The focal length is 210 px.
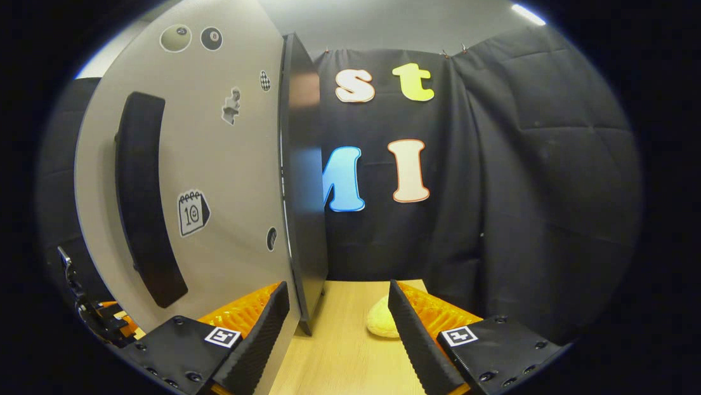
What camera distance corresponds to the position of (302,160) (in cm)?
45.5

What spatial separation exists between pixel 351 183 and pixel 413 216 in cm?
32.2

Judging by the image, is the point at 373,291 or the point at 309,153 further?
the point at 373,291

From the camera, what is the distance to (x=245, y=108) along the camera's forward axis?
0.774 ft

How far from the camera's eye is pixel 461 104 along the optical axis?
80.1cm

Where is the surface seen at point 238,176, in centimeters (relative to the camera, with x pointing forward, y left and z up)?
(23.6, 14.6, 3.2)

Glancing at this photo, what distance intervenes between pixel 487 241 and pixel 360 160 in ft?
2.292

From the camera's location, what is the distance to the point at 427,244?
2.813 feet

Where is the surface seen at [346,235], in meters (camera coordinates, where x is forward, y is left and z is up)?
(0.865, 0.015, -0.189)

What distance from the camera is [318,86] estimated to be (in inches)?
24.95

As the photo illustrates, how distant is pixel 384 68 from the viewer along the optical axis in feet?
2.816

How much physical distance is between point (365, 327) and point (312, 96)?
0.813m

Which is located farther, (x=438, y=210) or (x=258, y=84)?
(x=438, y=210)

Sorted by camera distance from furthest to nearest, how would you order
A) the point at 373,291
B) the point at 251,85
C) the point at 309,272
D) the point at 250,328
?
the point at 373,291 > the point at 309,272 > the point at 251,85 > the point at 250,328

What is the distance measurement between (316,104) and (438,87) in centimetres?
69.1

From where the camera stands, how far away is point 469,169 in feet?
2.626

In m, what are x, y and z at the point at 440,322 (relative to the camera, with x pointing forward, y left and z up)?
(0.082, -0.050, -0.075)

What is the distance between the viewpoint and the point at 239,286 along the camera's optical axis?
21.4 cm

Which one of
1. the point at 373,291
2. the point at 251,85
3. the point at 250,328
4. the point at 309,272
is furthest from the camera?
the point at 373,291

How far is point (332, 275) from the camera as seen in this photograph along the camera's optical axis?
88.1 cm

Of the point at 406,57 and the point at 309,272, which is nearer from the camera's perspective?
the point at 309,272

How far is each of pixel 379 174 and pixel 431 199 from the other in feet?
0.873

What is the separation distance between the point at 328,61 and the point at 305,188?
89.9 cm
